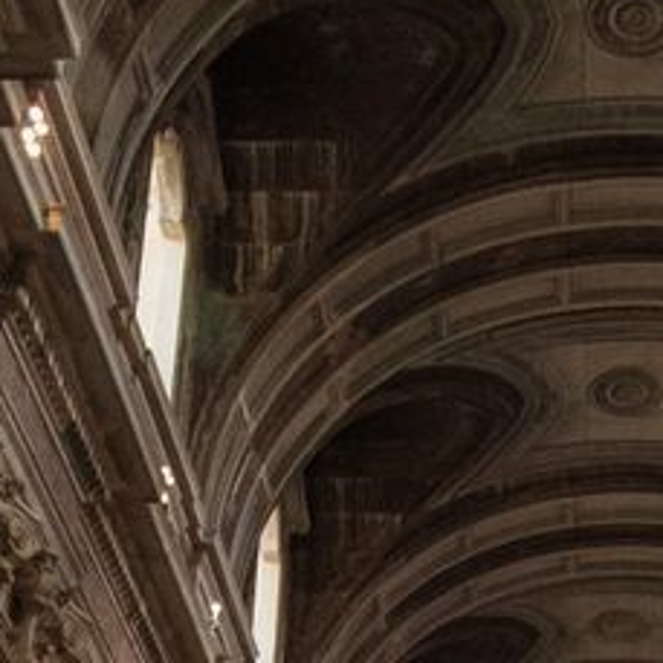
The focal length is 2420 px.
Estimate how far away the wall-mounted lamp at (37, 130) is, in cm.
1458.6
